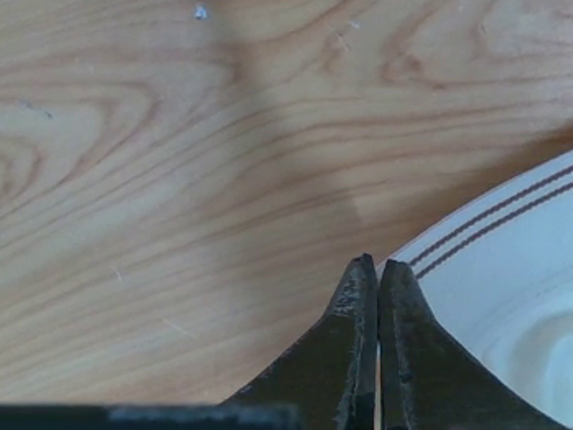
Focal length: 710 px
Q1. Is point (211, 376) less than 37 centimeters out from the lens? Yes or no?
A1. yes

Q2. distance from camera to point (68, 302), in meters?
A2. About 0.178 meters.

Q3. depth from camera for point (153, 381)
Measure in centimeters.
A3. About 18.6 centimeters.

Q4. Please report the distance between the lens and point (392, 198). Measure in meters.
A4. The camera is 0.164 meters from point (392, 198).

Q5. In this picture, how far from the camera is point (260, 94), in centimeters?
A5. The depth is 15.5 centimeters.

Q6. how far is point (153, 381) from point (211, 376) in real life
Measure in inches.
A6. The distance is about 0.6 inches.

